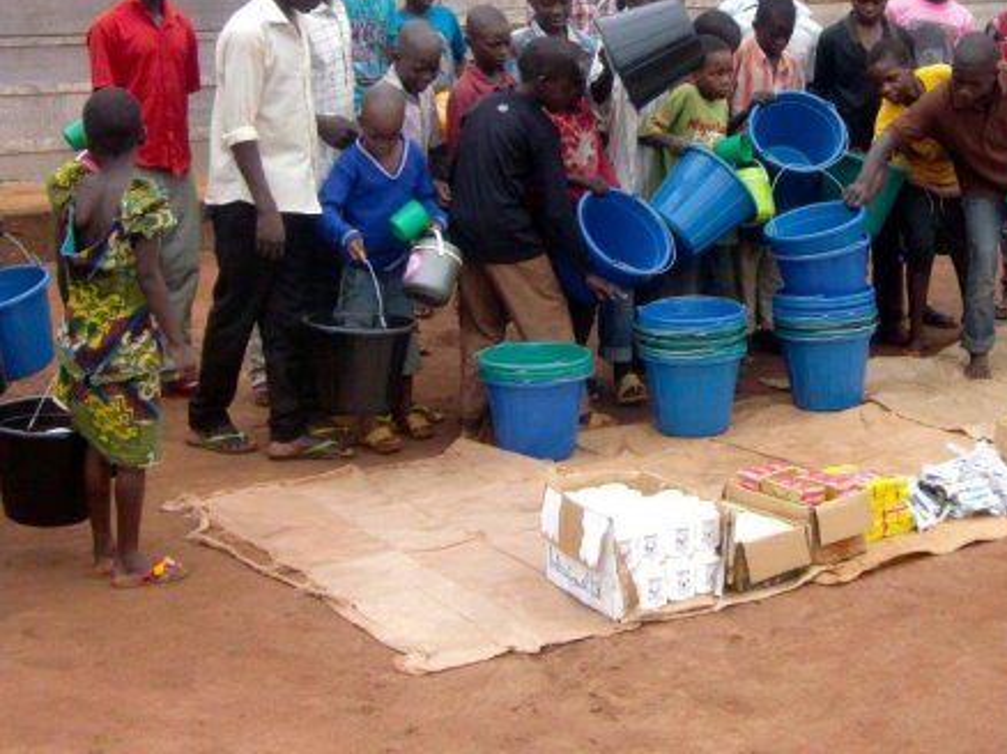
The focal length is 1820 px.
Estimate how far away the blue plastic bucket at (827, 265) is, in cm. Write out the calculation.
Edges: (779, 279), (869, 264)
True span ≈ 35.2 cm
Apparent span = √((869 − 779)² + (279 − 264)²) = 91 px
Distance = focal length × true span ÷ apparent span = 1820 × 35.2 ÷ 91 = 704.0 cm
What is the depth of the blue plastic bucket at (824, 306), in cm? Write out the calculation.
Edges: (772, 311), (876, 307)
True span ≈ 39.9 cm
Apparent span = √((876 − 772)² + (311 − 307)²) = 104 px
Distance = focal length × true span ÷ apparent span = 1820 × 39.9 ÷ 104 = 698.2 cm
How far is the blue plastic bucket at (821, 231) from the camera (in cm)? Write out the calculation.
Edges: (764, 237), (864, 220)
True span ≈ 40.0 cm
Apparent span = √((864 − 764)² + (237 − 220)²) = 101 px
Distance = focal length × true span ÷ apparent span = 1820 × 40.0 ÷ 101 = 720.8 cm
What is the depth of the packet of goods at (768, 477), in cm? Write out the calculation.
Edges: (737, 471), (799, 483)
True span ≈ 19.2 cm
Apparent span = √((799 − 737)² + (483 − 471)²) = 63 px
Distance = focal length × true span ÷ apparent span = 1820 × 19.2 ÷ 63 = 554.7 cm
